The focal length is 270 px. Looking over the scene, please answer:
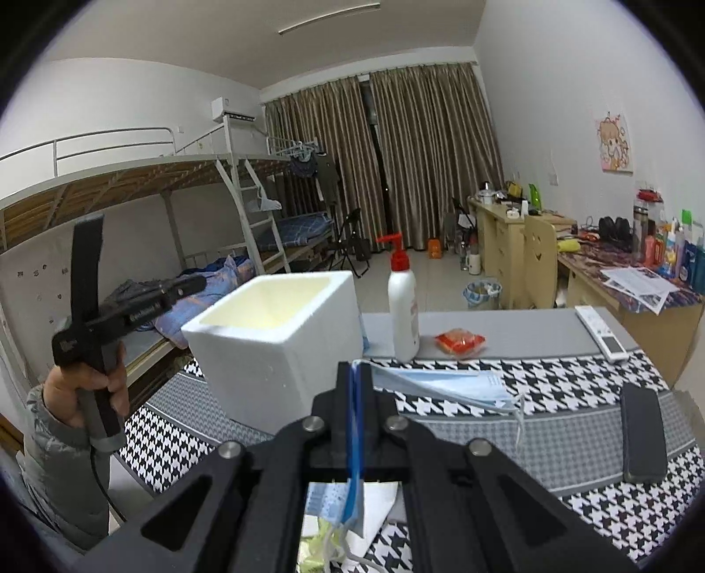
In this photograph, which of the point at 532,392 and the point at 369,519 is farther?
the point at 532,392

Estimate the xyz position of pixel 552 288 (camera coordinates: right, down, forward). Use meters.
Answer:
(0.792, -0.047, 0.860)

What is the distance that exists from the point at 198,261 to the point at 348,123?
9.031 ft

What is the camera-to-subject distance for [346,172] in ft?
11.856

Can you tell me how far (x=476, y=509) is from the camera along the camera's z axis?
0.154 ft

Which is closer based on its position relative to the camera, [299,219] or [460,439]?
[460,439]

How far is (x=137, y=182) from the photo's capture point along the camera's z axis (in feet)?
4.400

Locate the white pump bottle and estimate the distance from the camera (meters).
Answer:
(403, 309), 0.387 meters

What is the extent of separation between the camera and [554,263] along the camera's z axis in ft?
2.673

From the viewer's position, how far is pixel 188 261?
2.435 metres

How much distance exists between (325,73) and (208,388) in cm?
439.3

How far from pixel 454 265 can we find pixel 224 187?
3.011 metres

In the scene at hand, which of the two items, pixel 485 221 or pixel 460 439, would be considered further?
pixel 485 221

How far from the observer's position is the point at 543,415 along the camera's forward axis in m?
0.258

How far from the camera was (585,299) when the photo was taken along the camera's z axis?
632 millimetres

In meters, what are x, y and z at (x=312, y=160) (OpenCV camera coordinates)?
(-0.474, -1.624, 2.826)

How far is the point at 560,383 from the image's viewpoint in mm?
295

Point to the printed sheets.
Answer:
(639, 282)

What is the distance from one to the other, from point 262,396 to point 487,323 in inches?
16.67
